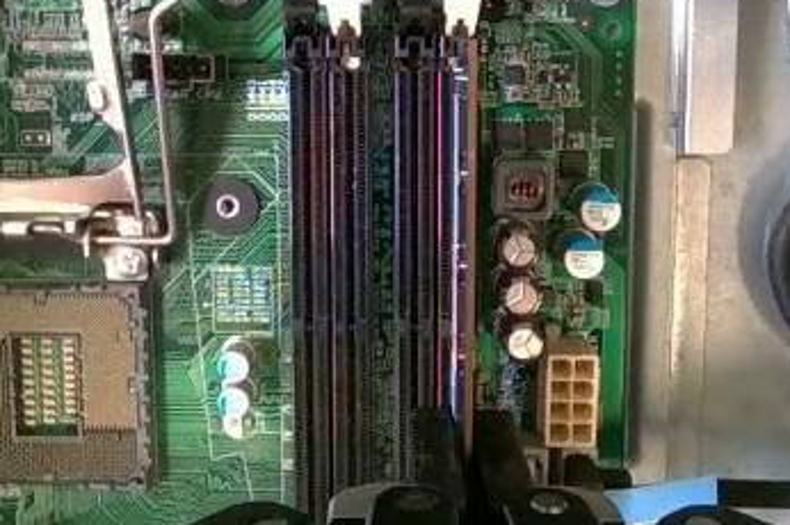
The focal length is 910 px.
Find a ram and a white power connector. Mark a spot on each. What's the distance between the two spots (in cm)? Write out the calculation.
Ram: at (462, 288), depth ≈ 16.9 cm
White power connector: at (571, 400), depth ≈ 17.2 cm
Offset in the image plane ≈ 3.0 cm
Depth offset = 17.2 − 16.9 = 0.3 cm
Distance = √(offset in the image plane² + depth offset²) = √(3.0² + 0.3²) = 3.0 cm
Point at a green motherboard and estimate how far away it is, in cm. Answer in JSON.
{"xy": [243, 332], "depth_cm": 18.3}
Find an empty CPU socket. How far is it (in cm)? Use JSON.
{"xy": [46, 389], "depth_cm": 18.4}
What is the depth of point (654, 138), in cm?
18.8
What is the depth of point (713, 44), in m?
0.181
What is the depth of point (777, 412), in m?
0.200
